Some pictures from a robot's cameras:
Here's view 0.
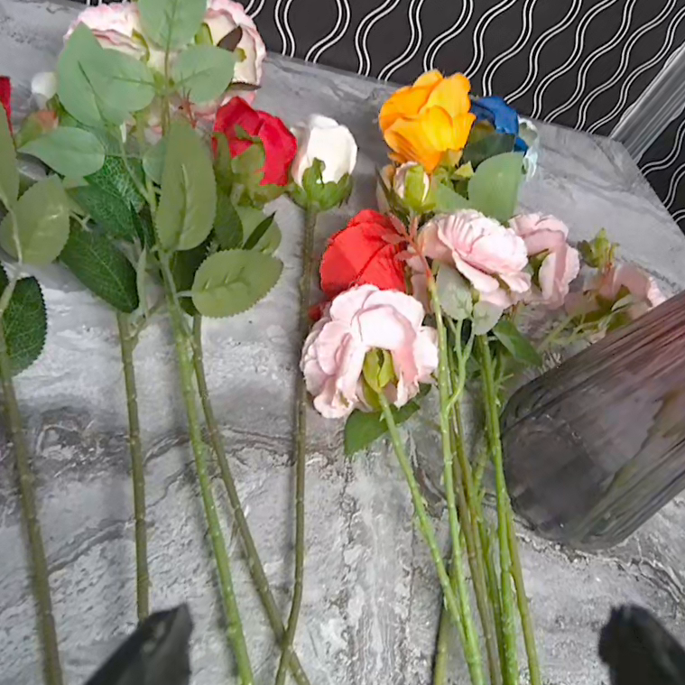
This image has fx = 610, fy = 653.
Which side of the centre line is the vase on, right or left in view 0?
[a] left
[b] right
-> b
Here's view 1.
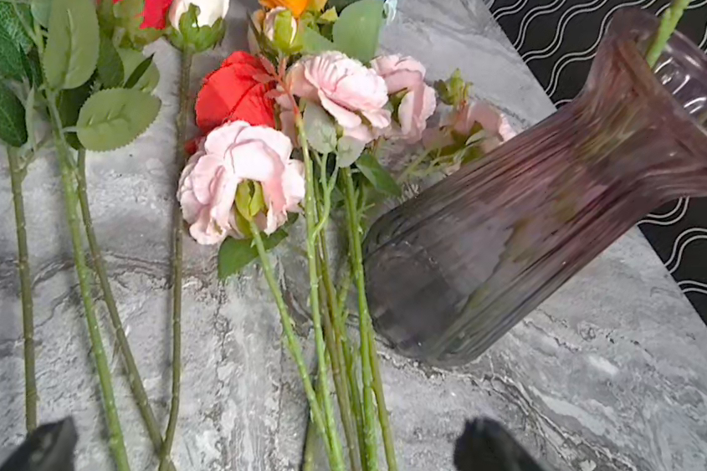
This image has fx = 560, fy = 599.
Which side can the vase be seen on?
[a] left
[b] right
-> b
